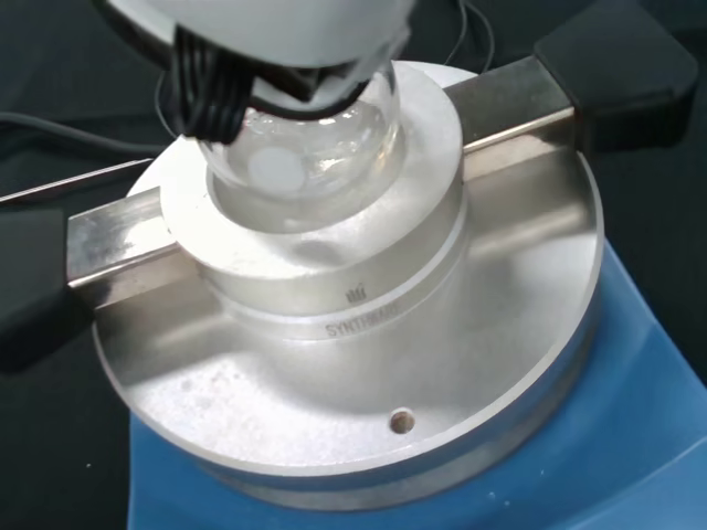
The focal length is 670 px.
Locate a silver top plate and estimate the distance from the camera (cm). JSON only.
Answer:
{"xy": [365, 363], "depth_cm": 16.3}

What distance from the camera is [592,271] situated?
168mm

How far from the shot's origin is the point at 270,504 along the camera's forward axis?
0.176 m

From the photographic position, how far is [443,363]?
160 mm

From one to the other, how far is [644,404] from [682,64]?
86mm

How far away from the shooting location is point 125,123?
386 millimetres

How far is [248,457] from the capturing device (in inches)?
6.14

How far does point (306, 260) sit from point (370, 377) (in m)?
0.033

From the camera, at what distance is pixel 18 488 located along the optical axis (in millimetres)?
263

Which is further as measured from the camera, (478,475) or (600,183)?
(600,183)

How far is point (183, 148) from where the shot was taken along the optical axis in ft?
0.598

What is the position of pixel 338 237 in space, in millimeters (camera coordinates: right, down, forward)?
(-4, -6, 155)

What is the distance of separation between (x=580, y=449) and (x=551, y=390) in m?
0.019

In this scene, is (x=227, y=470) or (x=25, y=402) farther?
(x=25, y=402)

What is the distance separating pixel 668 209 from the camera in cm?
28.4

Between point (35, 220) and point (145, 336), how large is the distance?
4.1cm

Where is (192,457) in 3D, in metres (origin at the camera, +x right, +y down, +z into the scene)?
(-0.040, 0.046, 0.164)

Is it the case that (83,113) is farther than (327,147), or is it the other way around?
(83,113)
